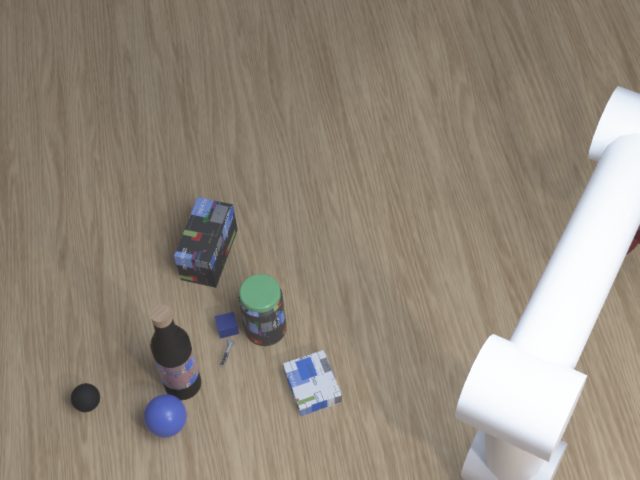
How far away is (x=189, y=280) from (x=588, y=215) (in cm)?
80.2

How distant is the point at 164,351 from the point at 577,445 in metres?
0.646

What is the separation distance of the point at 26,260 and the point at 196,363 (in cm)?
40.0

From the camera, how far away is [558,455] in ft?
4.873

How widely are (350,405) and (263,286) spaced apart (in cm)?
23.4

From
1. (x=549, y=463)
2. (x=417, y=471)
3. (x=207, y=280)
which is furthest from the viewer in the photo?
(x=207, y=280)

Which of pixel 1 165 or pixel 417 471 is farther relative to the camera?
pixel 1 165

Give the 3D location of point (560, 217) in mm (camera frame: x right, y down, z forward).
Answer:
(417, -39, 1981)

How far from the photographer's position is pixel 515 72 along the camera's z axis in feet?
7.098

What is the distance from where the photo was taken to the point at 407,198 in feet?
6.615

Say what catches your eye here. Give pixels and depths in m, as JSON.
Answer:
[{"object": "block", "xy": [227, 324], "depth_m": 1.862}, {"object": "box", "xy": [312, 383], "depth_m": 1.796}]

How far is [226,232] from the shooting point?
192.3 centimetres

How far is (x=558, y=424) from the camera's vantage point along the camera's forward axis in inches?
46.46

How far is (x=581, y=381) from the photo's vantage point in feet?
3.947

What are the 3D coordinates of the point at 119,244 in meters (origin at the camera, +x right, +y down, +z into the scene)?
(-0.349, 0.008, 1.988)

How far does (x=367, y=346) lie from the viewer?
6.104 feet

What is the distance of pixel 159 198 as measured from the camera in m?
2.038

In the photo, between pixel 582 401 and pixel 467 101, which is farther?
pixel 467 101
